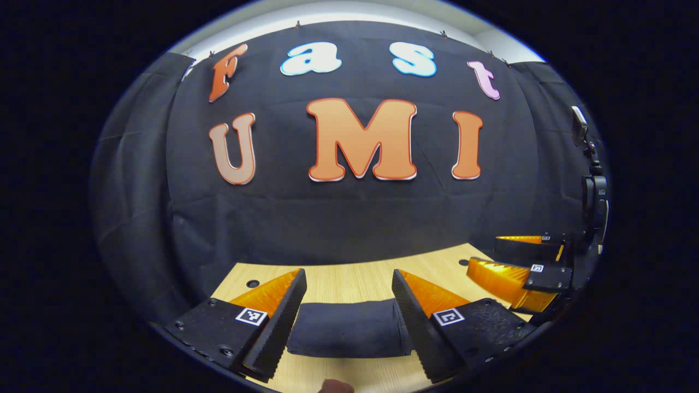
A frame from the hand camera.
[request] Which has more distance from the camera: point 394,113 or the dark cloth wall near 349,218?
[reply] The dark cloth wall near 349,218
[request] Find the depth of point 474,191. Answer in inches.
[reply] 18.4 inches
[request] Tell me the distance between the camera and point 347,194. Answer in inches.
[reply] 19.5 inches
[request] Compute the depth of point 426,209 in camera coordinates. Answer in inches.
[reply] 19.6 inches
[request] Can you tell if point 336,299 is more than 30 inches away from the camera? (Y/N)
[reply] N
[request] Point 253,274 is further than point 402,278 by how much? Answer in inches.
[reply] 18.3 inches
